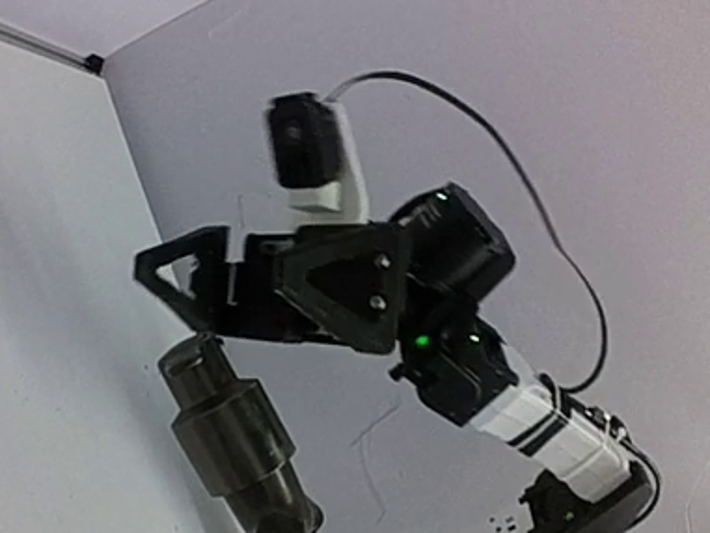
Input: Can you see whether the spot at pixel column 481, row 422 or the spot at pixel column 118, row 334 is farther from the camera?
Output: I think the spot at pixel column 118, row 334.
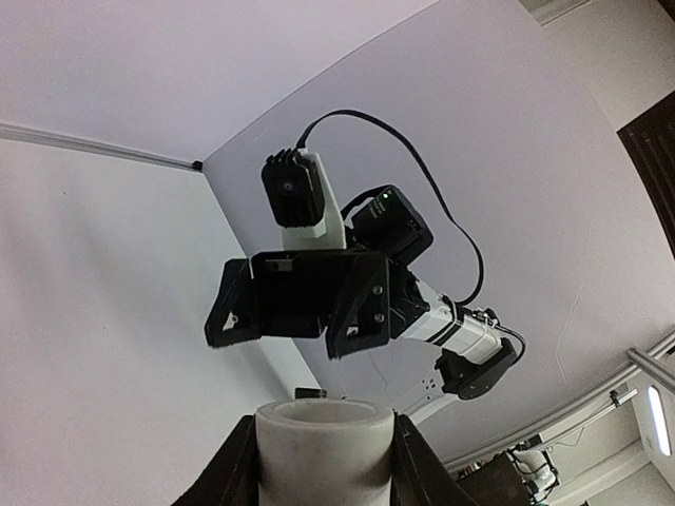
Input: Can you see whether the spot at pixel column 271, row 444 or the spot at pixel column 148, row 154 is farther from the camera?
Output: I think the spot at pixel column 148, row 154.
